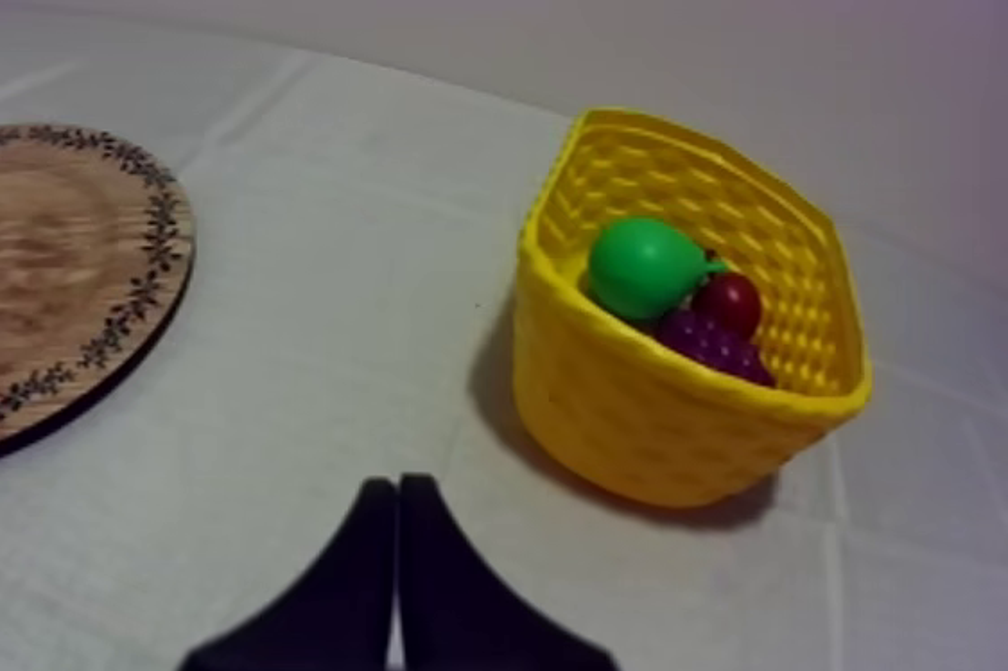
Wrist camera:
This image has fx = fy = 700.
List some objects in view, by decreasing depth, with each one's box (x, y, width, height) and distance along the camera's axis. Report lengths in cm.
- red toy apple: [691, 273, 71, 66]; 39.9 cm
- green toy pear: [588, 217, 138, 104]; 39.0 cm
- purple grape bunch: [656, 309, 119, 79]; 35.5 cm
- yellow basket: [513, 109, 359, 397]; 27.9 cm

